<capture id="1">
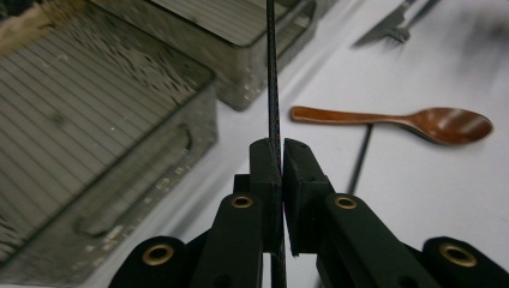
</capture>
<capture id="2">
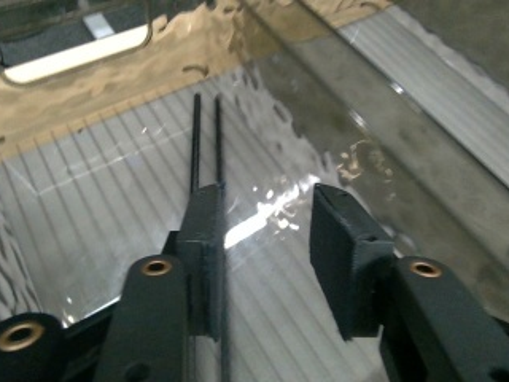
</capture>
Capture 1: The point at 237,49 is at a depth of 0.185 metres.
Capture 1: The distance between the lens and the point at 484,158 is 0.238 metres.
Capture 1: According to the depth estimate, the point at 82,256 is 0.153 metres from the camera.
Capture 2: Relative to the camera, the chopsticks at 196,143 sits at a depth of 0.215 metres.
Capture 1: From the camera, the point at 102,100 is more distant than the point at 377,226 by 0.186 metres.
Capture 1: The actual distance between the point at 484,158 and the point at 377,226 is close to 0.254 metres.
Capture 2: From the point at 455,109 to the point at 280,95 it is 0.151 metres.
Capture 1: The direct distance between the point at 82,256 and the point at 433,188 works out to 0.265 metres.
